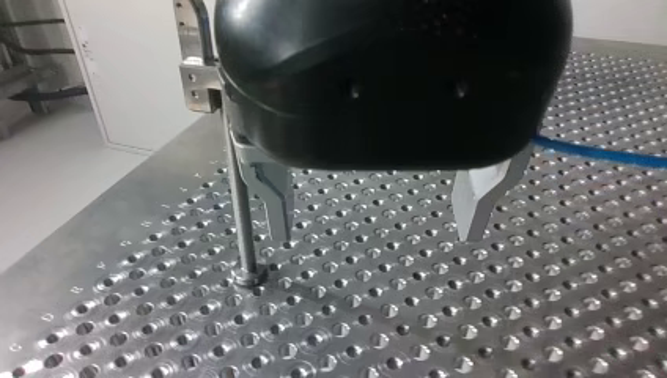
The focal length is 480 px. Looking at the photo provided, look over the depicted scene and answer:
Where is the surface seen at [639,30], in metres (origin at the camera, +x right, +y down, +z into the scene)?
(0.568, -0.317, 0.900)

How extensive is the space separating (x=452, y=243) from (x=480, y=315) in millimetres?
56

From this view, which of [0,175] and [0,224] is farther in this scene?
[0,175]

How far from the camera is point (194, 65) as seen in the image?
190mm

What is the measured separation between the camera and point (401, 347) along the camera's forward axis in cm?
23.1

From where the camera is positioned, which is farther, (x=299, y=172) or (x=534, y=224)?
(x=299, y=172)

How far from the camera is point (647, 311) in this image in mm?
249

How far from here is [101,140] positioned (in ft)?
5.80

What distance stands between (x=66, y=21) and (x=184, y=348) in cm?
154.8

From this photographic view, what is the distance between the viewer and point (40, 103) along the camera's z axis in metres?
1.88

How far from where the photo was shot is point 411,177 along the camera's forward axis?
1.142 ft

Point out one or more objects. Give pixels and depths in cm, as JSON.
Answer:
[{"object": "thin post", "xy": [239, 196], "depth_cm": 23.3}]

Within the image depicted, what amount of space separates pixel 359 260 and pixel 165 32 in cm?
129.2

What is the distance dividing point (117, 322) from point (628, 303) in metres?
0.27

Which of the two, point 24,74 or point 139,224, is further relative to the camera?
point 24,74

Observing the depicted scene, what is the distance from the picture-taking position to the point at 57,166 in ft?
5.35

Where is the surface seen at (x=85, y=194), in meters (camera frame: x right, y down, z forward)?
(-0.788, -0.015, 1.504)

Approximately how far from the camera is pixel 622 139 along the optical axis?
1.306ft
